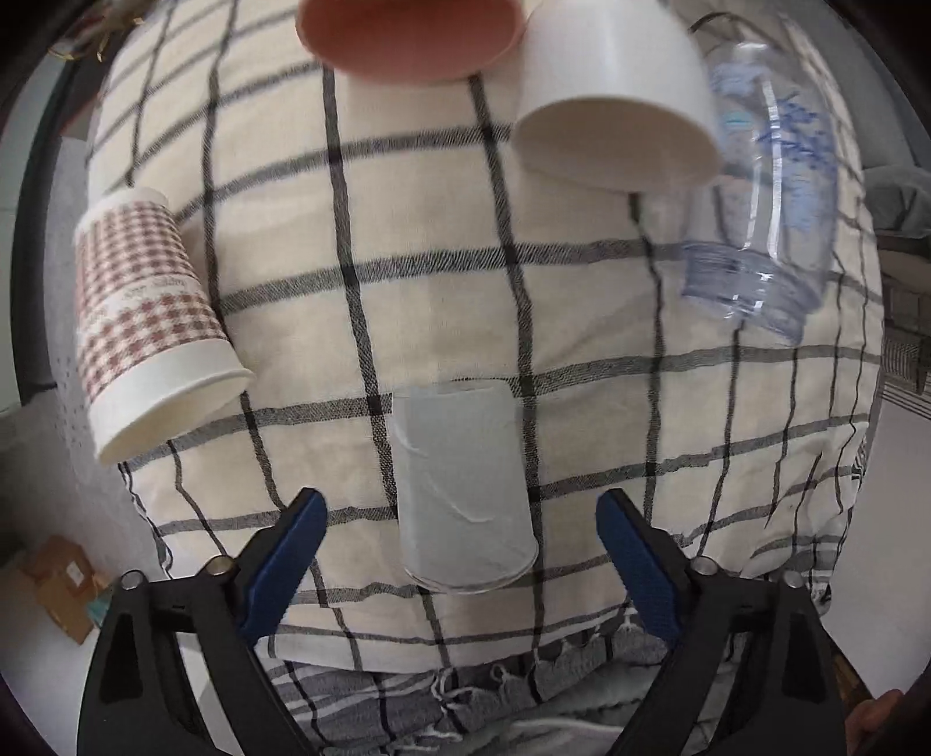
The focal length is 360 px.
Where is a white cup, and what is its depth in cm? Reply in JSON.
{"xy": [617, 111], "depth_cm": 6.1}
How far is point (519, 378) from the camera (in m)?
0.136
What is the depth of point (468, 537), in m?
0.101
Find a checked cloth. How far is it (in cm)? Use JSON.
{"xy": [582, 360], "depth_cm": 13.5}
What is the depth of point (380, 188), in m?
0.114
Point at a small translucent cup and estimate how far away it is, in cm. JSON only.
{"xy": [463, 488], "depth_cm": 10.2}
